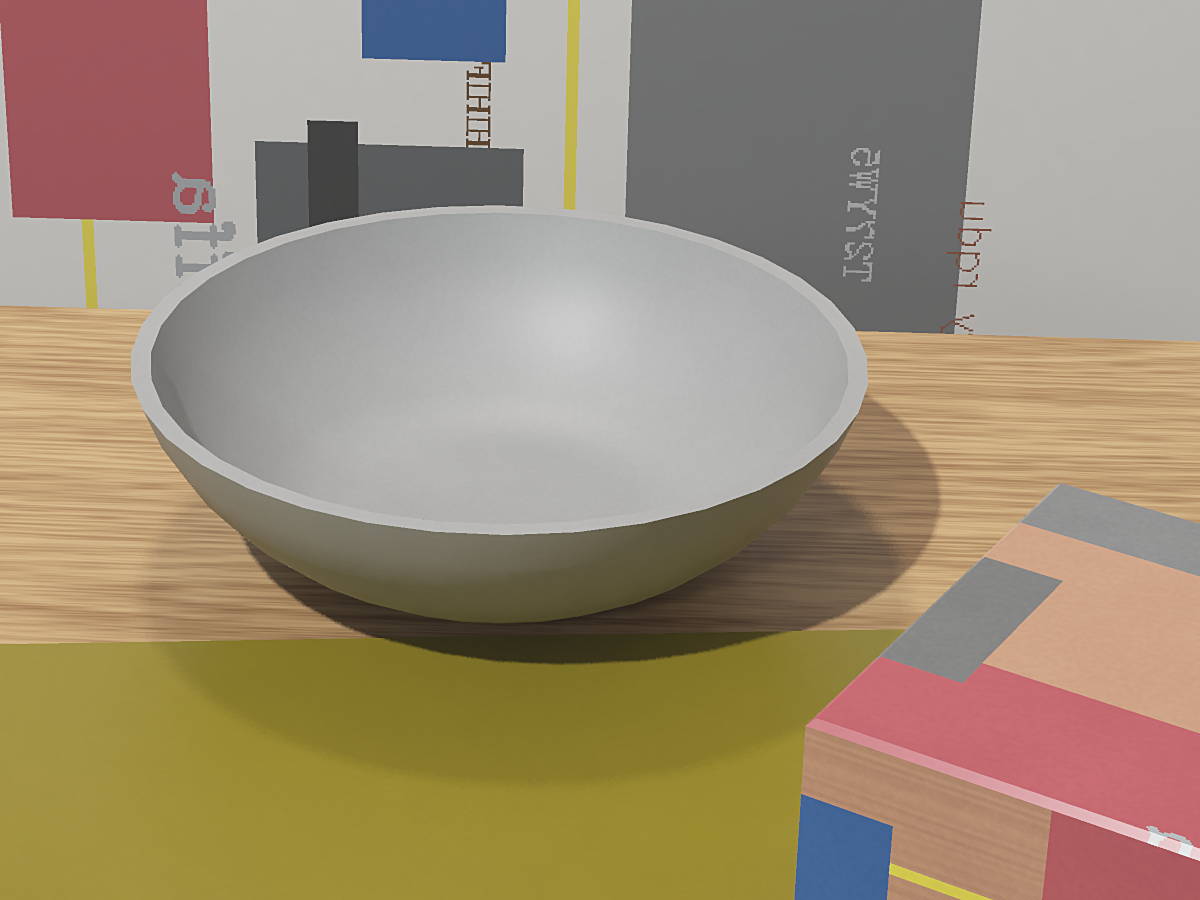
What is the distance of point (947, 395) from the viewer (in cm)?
56.6

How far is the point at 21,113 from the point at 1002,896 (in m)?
0.561

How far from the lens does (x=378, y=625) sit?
49.3 centimetres

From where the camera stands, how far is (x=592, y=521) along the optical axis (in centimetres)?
45.5

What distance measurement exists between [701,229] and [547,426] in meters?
0.322

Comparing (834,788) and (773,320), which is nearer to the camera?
(834,788)

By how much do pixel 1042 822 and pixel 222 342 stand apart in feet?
0.750

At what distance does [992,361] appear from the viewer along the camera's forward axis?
578 millimetres

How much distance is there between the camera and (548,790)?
0.453m

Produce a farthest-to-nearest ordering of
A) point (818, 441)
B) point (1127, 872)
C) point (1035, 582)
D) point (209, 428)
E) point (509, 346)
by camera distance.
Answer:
1. point (509, 346)
2. point (209, 428)
3. point (818, 441)
4. point (1035, 582)
5. point (1127, 872)

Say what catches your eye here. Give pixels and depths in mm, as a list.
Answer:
- bowl (498, 404): 543 mm

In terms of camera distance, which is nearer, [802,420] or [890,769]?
[890,769]

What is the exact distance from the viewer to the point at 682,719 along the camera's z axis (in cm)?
47.0

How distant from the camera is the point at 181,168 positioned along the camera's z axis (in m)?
0.850

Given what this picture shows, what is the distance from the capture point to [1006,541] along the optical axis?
37.1 cm

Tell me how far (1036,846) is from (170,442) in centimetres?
18.5

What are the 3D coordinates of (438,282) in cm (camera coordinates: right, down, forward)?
(-2.7, -2.8, 54.7)

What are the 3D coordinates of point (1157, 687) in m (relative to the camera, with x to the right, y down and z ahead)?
(0.059, 0.025, 0.344)
